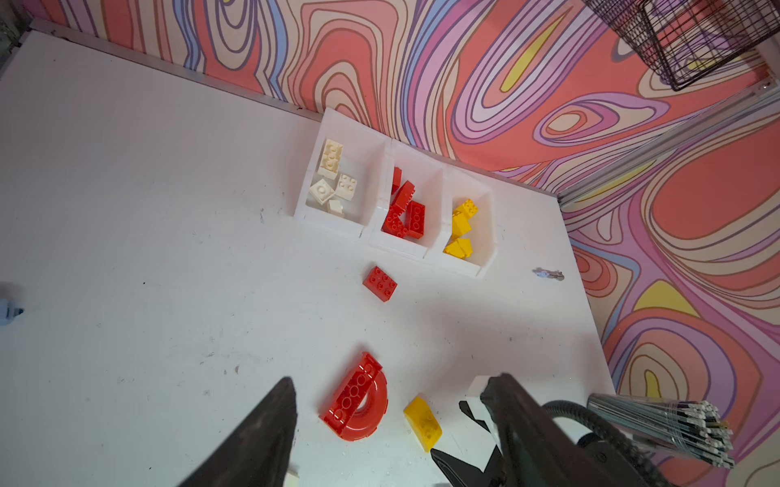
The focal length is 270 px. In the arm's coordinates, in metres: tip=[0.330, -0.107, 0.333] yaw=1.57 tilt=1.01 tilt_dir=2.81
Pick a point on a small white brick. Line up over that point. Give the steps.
Small white brick: pixel (347, 183)
Where the gripper would land: (275, 387)
Gap right in the image ~ 0.063 m
Gap up in the image ~ 0.300 m
Image right, in the arm's axes = (cos(yaw), sin(yaw)) = (cos(1.57), sin(1.57)) = (0.001, 1.000)
Image up, in the arm's axes = (-sin(yaw), cos(yaw)) = (-1.000, 0.001)
Move = gap right * image right + gap up * image up = 0.063 * (0.001, 1.000) + 0.300 * (-1.000, 0.001) = (-0.300, 0.063) m
Target = tip + move = (0.330, -0.107) + (-0.300, 0.063) = (0.030, -0.044) m
Length of the move = sqrt((-0.300)**2 + 0.063**2) = 0.307 m
Lined up before moving (within 0.02 m)? 0.307 >= 0.02, so no
